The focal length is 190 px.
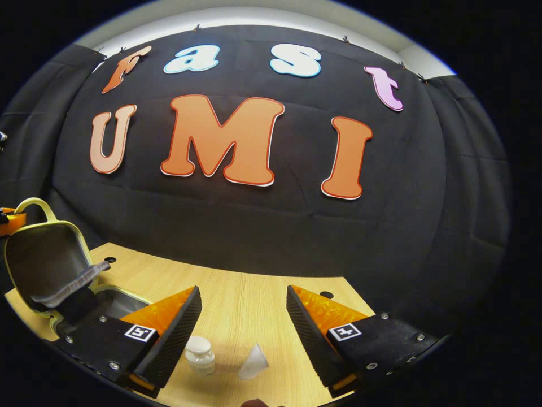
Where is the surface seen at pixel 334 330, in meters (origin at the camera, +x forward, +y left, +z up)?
(0.068, -0.038, -0.075)

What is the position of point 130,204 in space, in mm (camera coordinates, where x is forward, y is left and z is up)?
(511, 506, -2)

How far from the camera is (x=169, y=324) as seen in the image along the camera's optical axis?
69 mm

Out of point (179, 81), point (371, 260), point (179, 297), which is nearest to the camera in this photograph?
point (179, 297)

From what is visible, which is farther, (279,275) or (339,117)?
(279,275)

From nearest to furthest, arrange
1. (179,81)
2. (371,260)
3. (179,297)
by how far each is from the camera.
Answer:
1. (179,297)
2. (179,81)
3. (371,260)

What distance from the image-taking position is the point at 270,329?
0.363m

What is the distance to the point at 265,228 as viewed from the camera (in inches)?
22.24

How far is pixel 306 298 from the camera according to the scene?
11.7cm

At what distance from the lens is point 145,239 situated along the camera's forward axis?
1.820ft

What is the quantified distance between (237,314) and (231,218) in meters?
0.329

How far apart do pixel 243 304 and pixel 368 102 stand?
0.854 meters

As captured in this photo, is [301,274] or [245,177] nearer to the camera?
[245,177]

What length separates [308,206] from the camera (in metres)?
0.546

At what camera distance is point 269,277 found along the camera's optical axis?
624mm

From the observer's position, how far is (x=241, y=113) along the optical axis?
466 millimetres

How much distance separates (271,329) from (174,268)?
42.0cm

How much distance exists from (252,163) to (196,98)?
31.6 cm

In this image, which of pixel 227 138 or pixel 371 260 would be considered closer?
pixel 227 138

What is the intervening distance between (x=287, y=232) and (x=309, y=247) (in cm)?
10.5

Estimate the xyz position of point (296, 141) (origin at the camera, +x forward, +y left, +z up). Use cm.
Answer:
(49.2, -7.9, 20.2)

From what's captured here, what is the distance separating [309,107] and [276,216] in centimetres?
39.8

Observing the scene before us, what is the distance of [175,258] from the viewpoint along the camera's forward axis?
587mm
